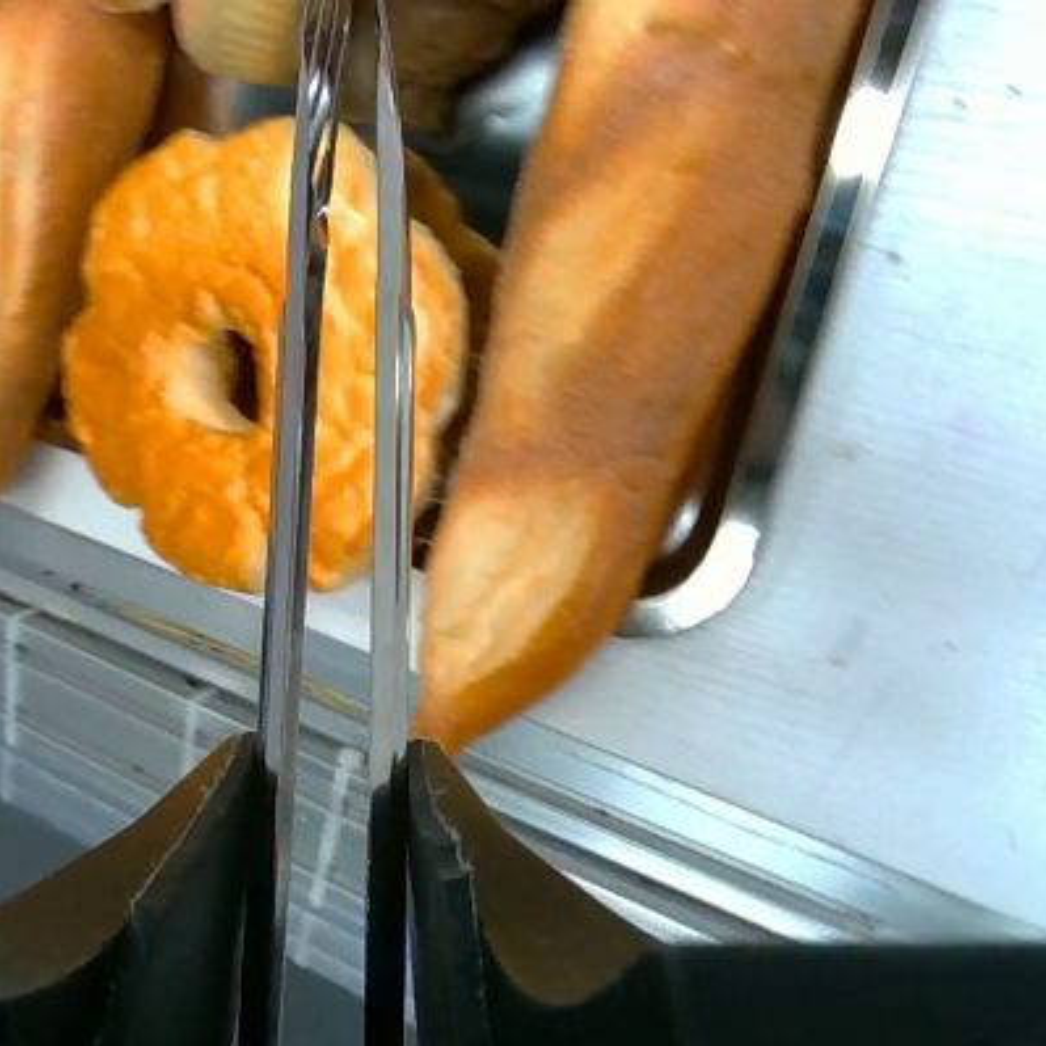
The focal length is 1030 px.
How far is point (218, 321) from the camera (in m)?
0.305
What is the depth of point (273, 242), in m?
0.289
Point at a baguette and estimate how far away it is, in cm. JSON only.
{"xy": [669, 176], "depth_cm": 22.7}
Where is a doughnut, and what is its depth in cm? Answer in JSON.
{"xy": [174, 342], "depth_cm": 31.1}
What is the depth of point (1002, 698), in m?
0.265
